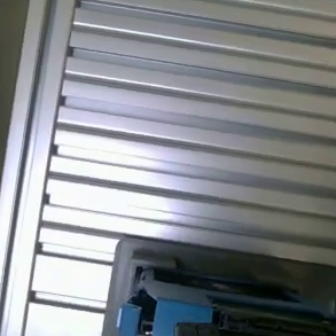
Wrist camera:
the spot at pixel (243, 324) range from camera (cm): 20.5
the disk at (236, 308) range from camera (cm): 21.6
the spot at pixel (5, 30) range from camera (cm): 119.5
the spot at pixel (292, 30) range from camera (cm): 37.0
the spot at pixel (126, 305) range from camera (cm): 20.0
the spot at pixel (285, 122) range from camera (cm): 36.5
